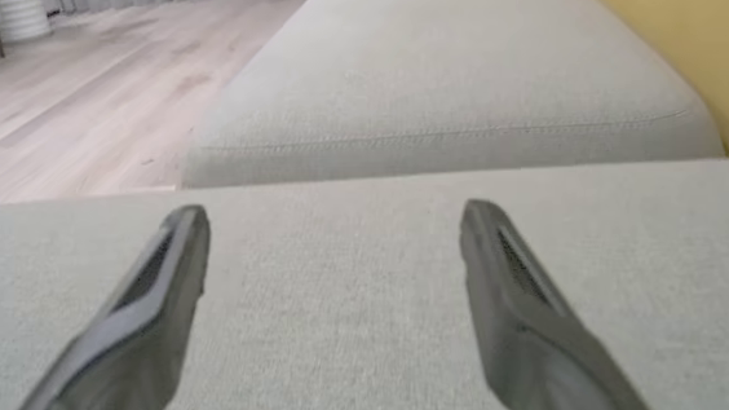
The point at column 160, row 107 further away than the point at column 725, row 171? True or false? True
Could you work out the distance between the point at column 234, row 12 and the point at column 602, row 179? In feet, please. Leave out the unit. 9.9
How far away does the point at column 602, row 179 sit from the point where this was shot? In feet, please. Leave out the unit. 1.4
Hey, which is nearer the camera, the point at column 234, row 12 or the point at column 370, row 186? point at column 370, row 186
Determine whether the point at column 149, row 128 is positioned at a distance of less than 11 ft from the camera. True or false? True
How far does the point at column 131, row 79 lie from the point of view of this shot? In feet, please. Leave out the unit. 7.4
